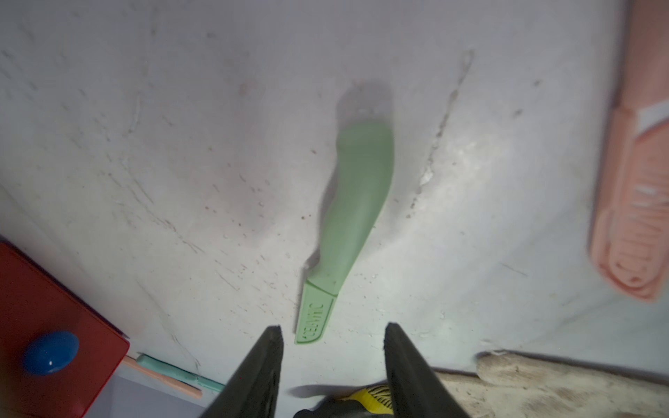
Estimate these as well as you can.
### Estimate the left/right move needed to align the gripper with the mint green knife at (x=359, y=206). In cm, please.
right by 1.0

### Looking at this photo, what's the depth of the mint green knife at (x=359, y=206), in cm?
8.8

### What's the end-effector-frame vertical offset between the gripper's line and the mint green knife at (x=359, y=206), in cm?
up by 4.8

